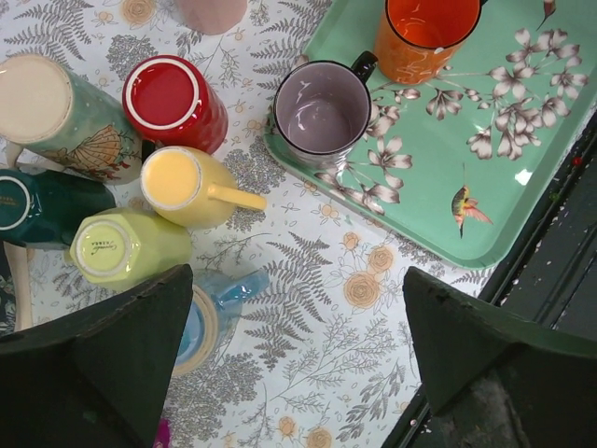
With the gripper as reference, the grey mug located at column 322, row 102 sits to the right.
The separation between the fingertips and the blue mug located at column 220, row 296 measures 18.7 cm.
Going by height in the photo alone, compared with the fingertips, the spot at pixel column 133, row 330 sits lower.
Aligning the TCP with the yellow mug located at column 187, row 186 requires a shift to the left.
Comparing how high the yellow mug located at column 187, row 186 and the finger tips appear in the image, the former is higher.
